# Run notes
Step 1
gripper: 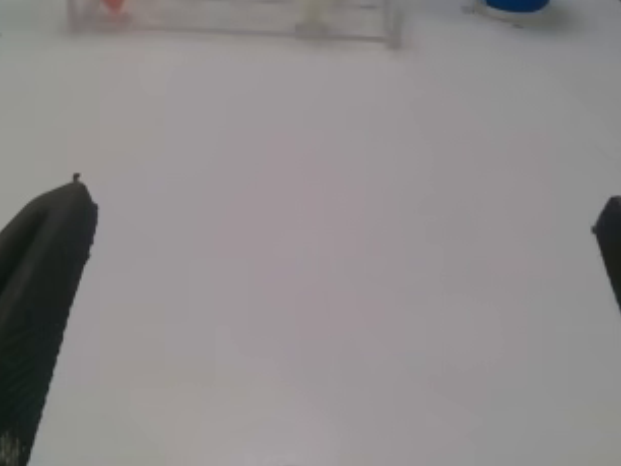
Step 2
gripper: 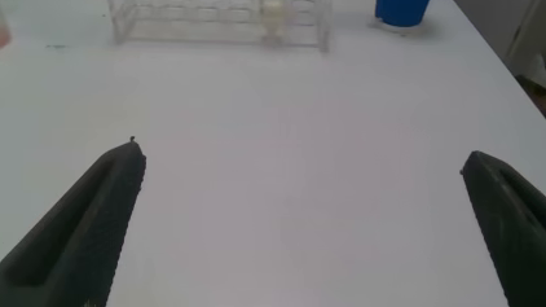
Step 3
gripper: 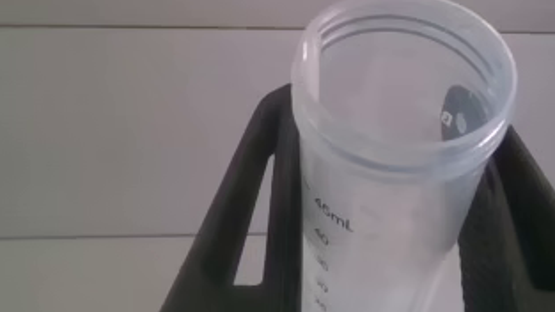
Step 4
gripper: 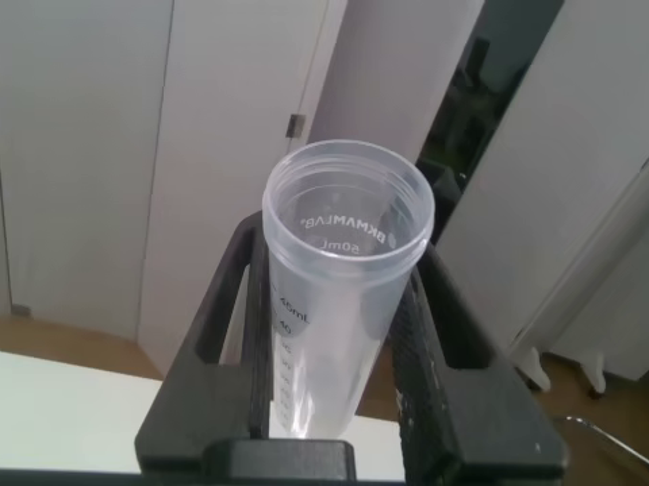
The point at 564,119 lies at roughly 1193 mm from the camera.
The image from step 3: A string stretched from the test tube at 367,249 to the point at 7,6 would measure 1151 mm.
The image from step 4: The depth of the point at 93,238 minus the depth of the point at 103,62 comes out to 234 mm.
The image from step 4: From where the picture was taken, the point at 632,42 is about 1084 mm away.
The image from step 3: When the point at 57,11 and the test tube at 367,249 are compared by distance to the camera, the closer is the test tube at 367,249.
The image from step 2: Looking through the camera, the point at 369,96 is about 415 mm away.
